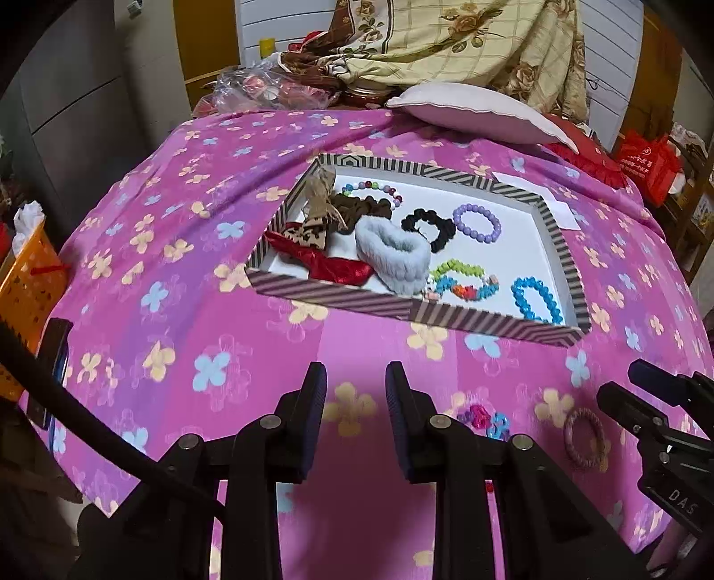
- true distance the spot at pixel <315, 303> to the spot at pixel <275, 445>: 0.180 m
- depth margin the spot at pixel <305, 520> over the spot at pixel <275, 445>: 0.073 m
- the spot at pixel <395, 322> distance from viewpoint: 0.239 m
- camera depth of the spot at pixel <315, 303>: 0.247 m
- the spot at pixel <206, 381>–the spot at pixel <305, 520> distance: 0.139 m
- which nearer the spot at pixel <206, 381> vs the spot at pixel <399, 221>: the spot at pixel <206, 381>
- camera depth of the spot at pixel <371, 352>: 0.223 m
- Euclidean the spot at pixel <399, 221>–the spot at pixel <371, 352>: 0.168 m
